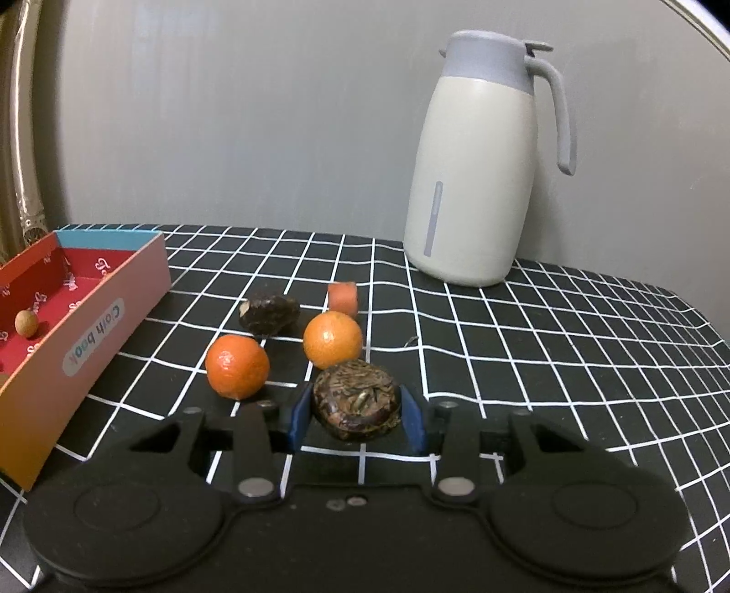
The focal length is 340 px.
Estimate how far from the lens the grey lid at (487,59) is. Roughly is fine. 229 mm.
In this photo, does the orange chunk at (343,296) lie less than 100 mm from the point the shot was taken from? No.
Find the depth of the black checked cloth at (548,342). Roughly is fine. 267 mm.
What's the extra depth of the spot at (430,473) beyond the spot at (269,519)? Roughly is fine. 113 mm.
